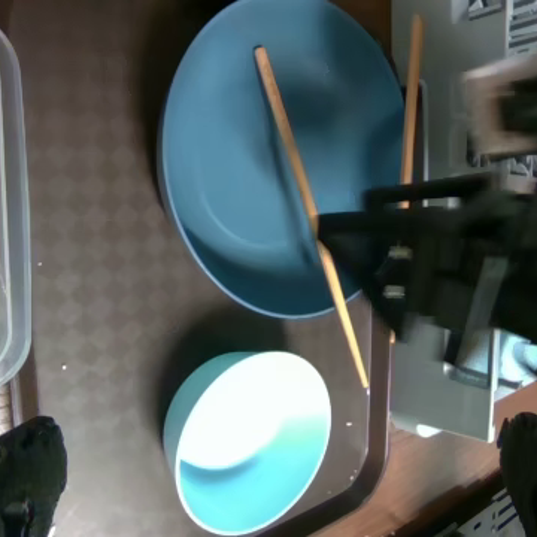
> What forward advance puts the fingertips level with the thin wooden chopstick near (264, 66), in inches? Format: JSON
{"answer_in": 10.9}
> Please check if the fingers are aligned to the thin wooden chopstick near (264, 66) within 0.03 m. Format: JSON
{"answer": false}
